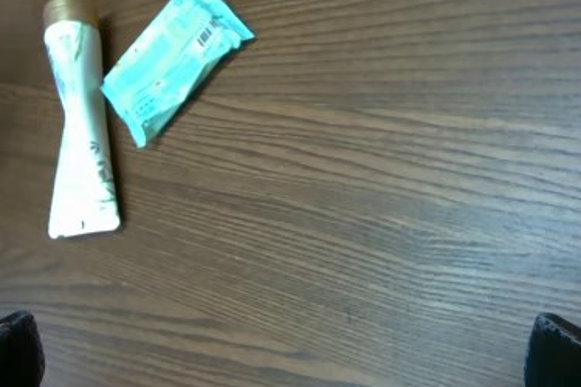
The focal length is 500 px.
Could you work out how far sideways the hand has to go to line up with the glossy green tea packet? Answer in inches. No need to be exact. 3 in left
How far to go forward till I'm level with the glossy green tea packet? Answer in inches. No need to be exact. 13 in
